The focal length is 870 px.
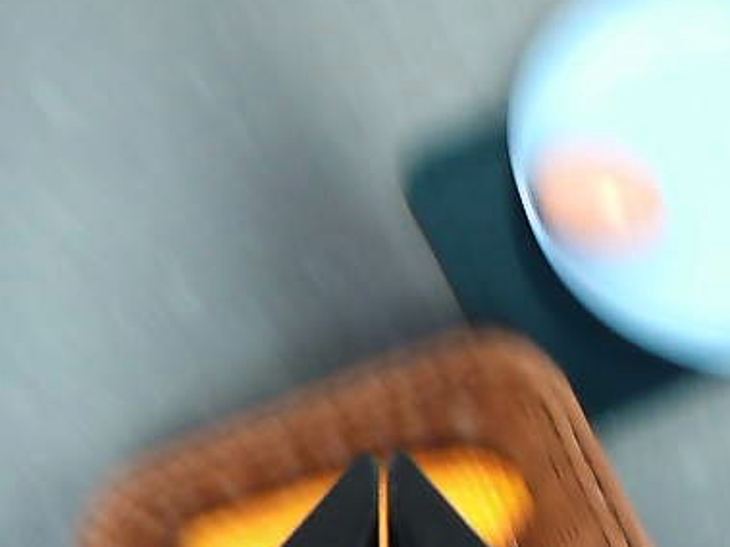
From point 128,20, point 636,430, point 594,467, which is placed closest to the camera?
point 594,467

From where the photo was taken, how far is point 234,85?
1.656 feet

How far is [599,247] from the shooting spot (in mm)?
427

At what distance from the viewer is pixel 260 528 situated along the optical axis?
33.8 cm

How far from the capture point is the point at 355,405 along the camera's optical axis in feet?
1.17

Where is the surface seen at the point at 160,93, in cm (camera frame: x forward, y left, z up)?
(50.8, 11.7, 10.4)

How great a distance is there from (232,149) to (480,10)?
166mm

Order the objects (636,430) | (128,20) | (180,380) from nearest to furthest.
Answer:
1. (636,430)
2. (180,380)
3. (128,20)

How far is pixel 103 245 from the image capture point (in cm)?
46.9

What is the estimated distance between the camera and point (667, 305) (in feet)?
1.36

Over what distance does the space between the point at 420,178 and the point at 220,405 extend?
15.5 centimetres

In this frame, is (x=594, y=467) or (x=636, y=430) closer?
(x=594, y=467)

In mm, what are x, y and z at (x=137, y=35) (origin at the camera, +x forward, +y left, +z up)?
(529, 136, 143)

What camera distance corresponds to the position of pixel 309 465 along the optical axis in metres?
0.36

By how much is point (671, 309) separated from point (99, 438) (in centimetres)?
27.9

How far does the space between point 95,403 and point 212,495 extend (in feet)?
0.34

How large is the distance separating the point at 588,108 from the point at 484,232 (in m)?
0.09

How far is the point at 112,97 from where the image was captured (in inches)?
20.13

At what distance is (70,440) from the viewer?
425 millimetres

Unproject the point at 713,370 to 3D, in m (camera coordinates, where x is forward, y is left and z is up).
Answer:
(0.403, -0.162, -0.045)

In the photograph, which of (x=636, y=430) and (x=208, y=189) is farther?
(x=208, y=189)

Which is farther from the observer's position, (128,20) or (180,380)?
(128,20)

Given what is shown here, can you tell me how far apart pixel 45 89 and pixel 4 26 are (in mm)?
60
